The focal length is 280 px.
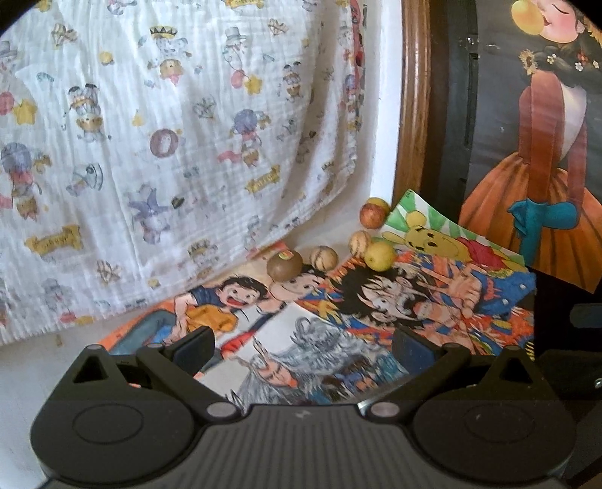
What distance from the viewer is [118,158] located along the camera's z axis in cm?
24.4

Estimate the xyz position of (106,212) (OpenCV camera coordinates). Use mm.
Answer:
(-222, -55, 255)

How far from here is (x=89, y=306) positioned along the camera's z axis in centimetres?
27.4

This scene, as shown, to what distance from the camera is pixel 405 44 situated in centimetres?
51.9

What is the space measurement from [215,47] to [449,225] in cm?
66.8

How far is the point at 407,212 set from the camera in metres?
0.69

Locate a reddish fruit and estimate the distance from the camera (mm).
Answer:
(373, 215), 657 mm

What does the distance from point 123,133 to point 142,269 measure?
168mm

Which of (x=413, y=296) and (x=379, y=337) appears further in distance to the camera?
(x=413, y=296)

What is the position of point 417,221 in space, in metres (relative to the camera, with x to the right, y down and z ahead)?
(0.297, -0.102, 0.679)

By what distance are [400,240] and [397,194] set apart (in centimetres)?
16.5

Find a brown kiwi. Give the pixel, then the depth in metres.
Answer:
[285,265], 0.449 metres

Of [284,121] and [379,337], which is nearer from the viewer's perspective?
[379,337]

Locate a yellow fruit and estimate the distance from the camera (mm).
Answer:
(380,256), 488 mm

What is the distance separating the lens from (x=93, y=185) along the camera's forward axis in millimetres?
233

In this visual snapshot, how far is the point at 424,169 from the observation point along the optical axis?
0.68 metres

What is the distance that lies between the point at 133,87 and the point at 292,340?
0.36 meters

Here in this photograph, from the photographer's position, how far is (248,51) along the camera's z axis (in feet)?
0.99

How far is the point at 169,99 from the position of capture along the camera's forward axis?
0.26m

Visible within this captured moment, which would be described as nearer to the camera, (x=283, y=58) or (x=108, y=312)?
(x=108, y=312)
